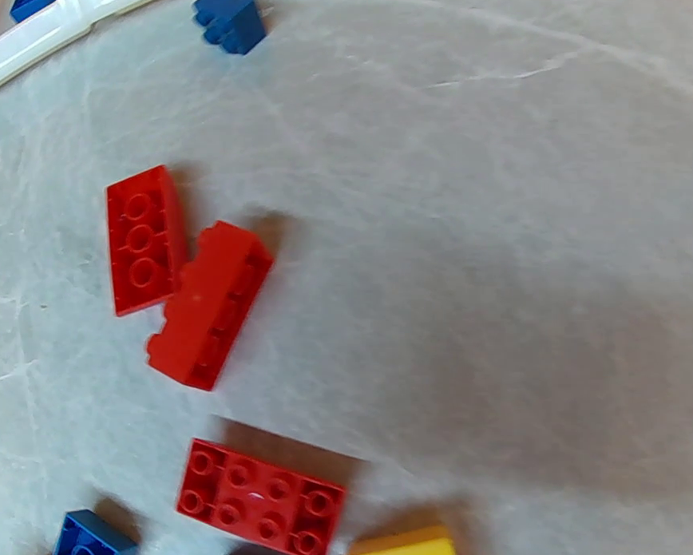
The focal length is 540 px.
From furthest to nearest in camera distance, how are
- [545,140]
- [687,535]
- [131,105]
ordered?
[131,105]
[545,140]
[687,535]

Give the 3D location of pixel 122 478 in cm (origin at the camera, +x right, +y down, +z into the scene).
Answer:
(-10.3, 8.8, 21.4)

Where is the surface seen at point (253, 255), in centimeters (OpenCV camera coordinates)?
(-3.7, -0.9, 21.4)

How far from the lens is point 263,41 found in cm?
27.9

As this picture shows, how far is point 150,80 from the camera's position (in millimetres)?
280

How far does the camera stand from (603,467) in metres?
0.196

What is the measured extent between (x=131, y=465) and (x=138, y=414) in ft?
0.078

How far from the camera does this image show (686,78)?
249mm

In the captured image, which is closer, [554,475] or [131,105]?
[554,475]

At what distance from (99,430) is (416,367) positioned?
149mm

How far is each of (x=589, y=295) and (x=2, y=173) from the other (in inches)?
13.27

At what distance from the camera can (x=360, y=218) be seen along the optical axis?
0.785 ft

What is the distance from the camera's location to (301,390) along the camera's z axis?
0.719ft

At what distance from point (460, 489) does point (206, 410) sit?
0.366 feet

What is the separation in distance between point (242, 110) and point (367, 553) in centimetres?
21.5

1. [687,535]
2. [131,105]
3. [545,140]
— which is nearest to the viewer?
[687,535]

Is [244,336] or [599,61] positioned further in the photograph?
[599,61]

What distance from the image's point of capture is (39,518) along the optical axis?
0.694 ft

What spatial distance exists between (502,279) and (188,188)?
0.507 ft

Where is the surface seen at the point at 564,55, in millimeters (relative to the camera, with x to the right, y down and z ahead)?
(117, -125, 258)

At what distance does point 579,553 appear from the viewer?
0.186 m

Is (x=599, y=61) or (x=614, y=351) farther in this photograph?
(x=599, y=61)

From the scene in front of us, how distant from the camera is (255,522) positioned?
0.184 meters
